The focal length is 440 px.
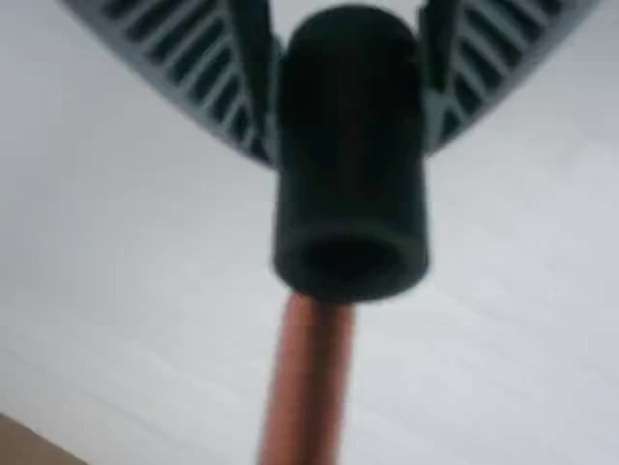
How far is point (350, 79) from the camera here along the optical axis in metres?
0.082

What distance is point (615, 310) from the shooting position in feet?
0.755

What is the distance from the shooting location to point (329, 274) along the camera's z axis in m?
0.083

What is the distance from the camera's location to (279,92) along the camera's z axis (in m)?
0.090

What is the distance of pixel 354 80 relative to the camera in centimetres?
8.2

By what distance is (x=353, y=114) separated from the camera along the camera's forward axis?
0.080m

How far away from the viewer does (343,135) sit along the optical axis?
0.079m

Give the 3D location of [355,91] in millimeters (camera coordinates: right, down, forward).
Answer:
(10, -25, 81)

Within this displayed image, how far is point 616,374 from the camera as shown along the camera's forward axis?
0.211 meters
